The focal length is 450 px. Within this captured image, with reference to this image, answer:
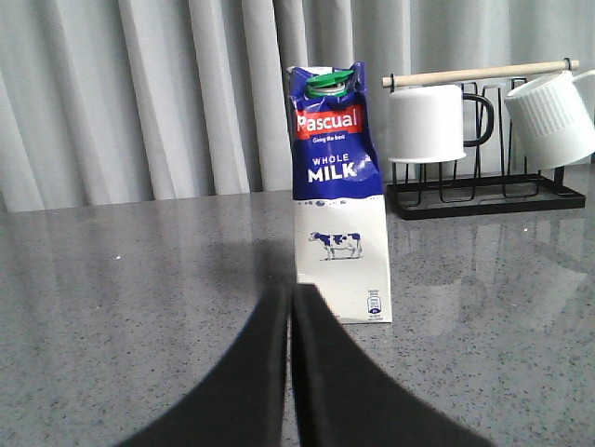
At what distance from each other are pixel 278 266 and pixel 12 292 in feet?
0.917

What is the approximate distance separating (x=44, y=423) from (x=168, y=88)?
1.851 ft

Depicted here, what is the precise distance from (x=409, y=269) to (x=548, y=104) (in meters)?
0.264

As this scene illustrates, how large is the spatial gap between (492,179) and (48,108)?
0.721 metres

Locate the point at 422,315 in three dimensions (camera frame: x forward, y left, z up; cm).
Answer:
(36.8, -10.0, -9.0)

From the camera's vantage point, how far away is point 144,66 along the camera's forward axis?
28.16 inches

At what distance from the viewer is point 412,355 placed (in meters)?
0.320

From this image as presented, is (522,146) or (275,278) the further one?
(522,146)

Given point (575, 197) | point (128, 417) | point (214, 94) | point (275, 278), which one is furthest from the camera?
point (214, 94)

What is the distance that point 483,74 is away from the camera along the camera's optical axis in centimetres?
59.9

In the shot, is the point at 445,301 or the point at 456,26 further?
the point at 456,26

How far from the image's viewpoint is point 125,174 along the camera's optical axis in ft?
2.638

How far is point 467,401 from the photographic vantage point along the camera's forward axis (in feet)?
0.900

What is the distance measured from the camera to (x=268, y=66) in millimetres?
719

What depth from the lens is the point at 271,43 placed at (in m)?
0.711

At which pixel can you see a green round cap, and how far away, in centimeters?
[327, 80], 32.1 centimeters

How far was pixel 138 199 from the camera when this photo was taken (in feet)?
2.677

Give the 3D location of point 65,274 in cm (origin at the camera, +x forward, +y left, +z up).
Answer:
(51.4, 26.0, -8.0)
